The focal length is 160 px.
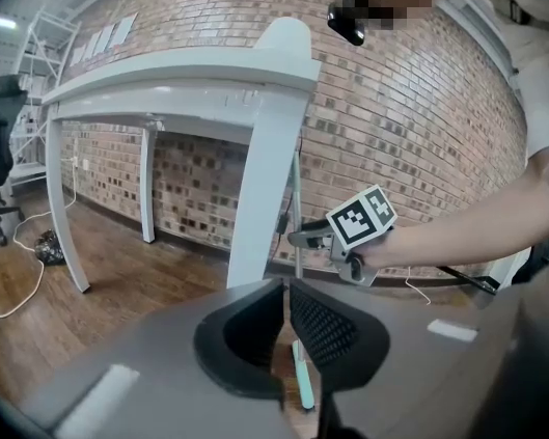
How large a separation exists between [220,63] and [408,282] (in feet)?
5.036

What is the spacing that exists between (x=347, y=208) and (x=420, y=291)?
1.464m

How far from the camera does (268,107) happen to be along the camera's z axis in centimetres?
14.3

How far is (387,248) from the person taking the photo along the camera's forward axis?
0.644ft

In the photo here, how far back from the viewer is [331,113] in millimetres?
620

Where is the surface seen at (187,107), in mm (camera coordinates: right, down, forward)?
(-109, -133, 150)

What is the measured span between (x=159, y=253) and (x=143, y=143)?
25.05 inches

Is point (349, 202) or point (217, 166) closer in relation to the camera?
point (349, 202)

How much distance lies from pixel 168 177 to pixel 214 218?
0.358 m

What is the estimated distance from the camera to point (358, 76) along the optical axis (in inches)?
20.86

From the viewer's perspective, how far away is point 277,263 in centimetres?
93.3

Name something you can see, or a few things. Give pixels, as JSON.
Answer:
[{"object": "broom handle", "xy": [297, 196]}]

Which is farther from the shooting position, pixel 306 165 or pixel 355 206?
pixel 306 165

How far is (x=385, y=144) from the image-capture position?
2.123 feet

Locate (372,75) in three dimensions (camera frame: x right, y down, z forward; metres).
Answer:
(0.496, -0.731, 0.517)

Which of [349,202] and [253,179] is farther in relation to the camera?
[349,202]

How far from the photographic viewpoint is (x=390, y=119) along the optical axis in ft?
1.952

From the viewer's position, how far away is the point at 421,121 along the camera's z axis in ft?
1.869
